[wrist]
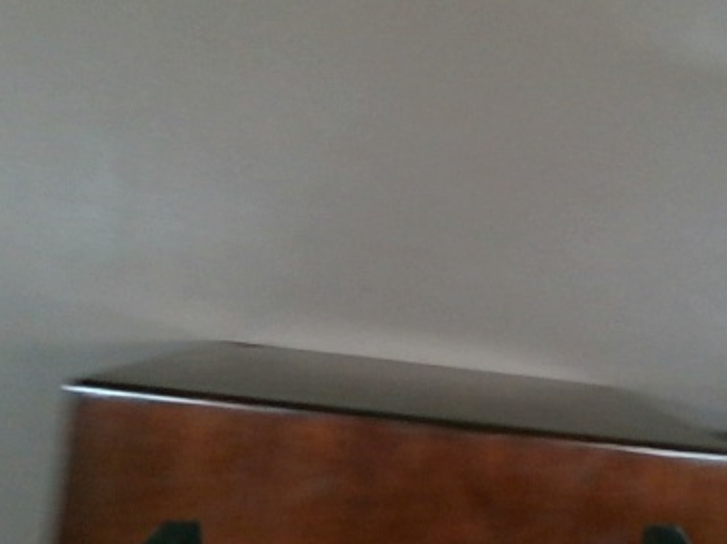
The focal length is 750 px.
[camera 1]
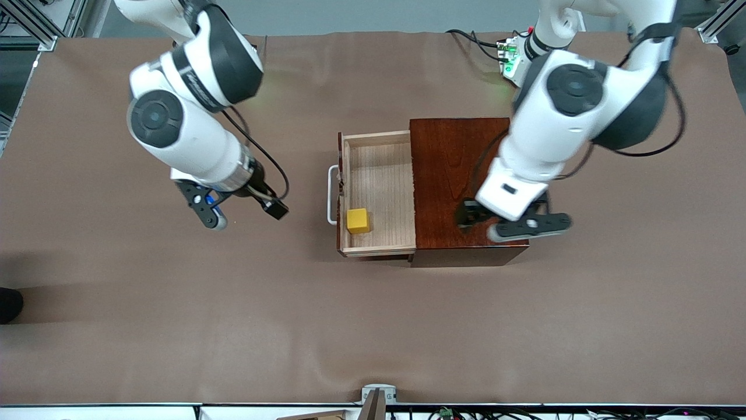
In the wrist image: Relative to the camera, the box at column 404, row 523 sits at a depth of 274 millimetres.
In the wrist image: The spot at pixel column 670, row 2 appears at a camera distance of 483 millimetres.
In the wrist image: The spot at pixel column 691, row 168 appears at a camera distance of 478 millimetres.
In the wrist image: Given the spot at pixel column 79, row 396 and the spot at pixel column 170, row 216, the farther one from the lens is the spot at pixel column 170, row 216.
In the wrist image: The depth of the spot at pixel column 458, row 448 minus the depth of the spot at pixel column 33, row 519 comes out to -230 millimetres.
